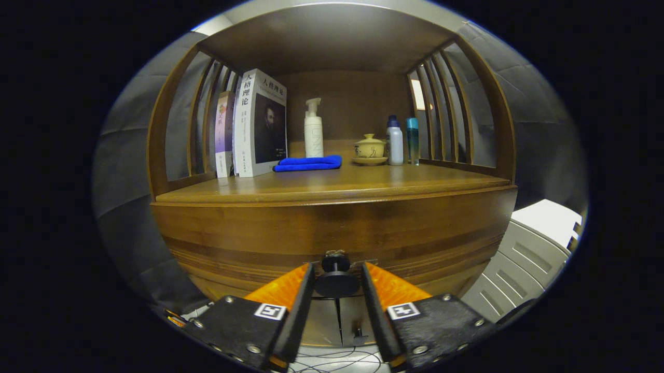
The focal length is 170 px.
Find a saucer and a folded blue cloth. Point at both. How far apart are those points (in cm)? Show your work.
Saucer: pixel (370, 161), depth ≈ 37.0 cm
Folded blue cloth: pixel (309, 163), depth ≈ 34.4 cm
Difference in the image plane ≈ 13.3 cm
Depth difference = 37.0 − 34.4 = 2.6 cm
Straight-line distance = √(difference in the image plane² + depth difference²) = √(13.3² + 2.6²) = 13.6 cm
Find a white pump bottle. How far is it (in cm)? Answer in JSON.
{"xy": [313, 130], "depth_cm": 36.2}
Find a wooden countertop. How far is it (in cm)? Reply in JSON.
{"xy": [394, 184], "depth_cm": 17.7}
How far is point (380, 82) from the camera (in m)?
0.42
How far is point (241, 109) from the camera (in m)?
0.25
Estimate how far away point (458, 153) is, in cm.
28.8
